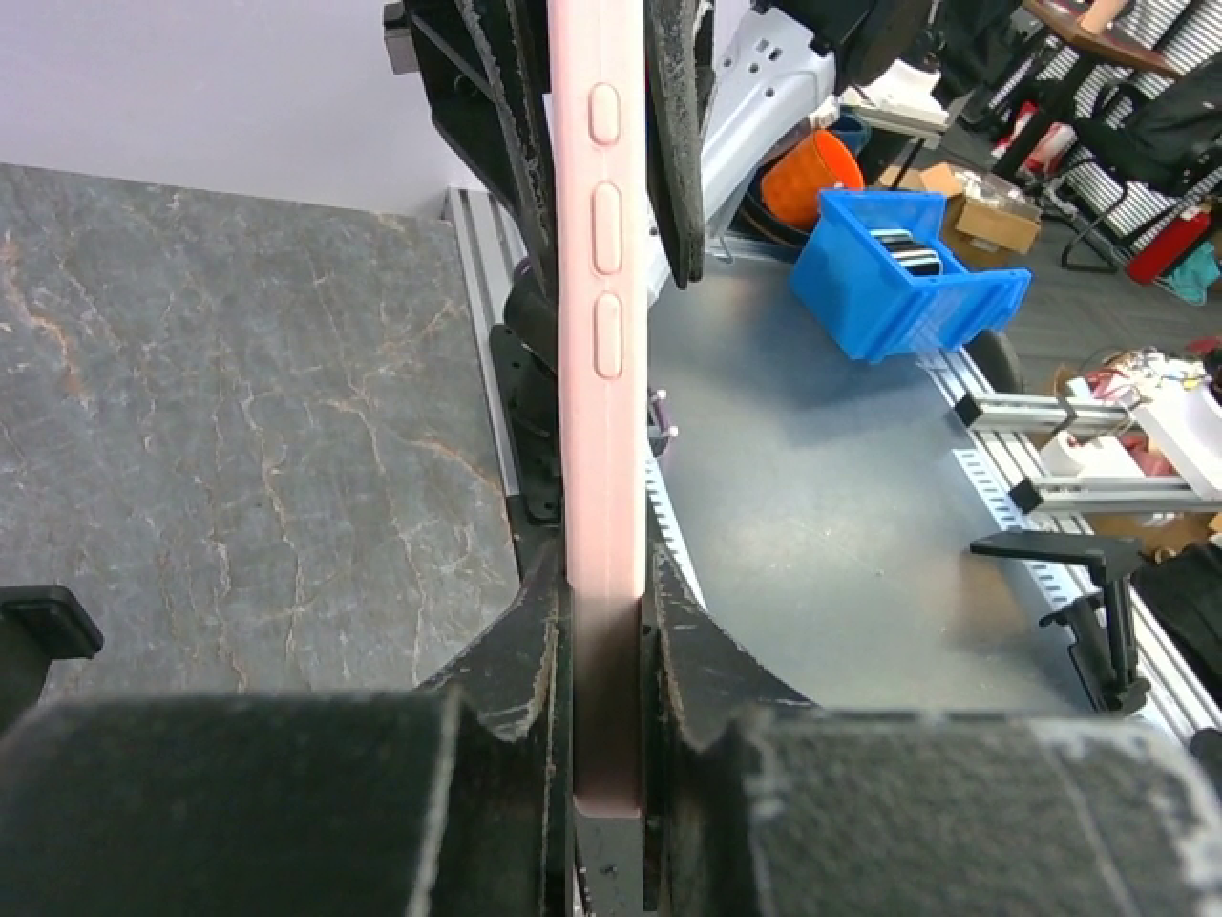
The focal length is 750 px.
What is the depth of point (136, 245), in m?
0.575
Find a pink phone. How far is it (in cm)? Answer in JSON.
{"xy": [596, 33], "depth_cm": 8.8}
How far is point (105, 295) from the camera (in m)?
0.535
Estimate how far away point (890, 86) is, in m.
1.199
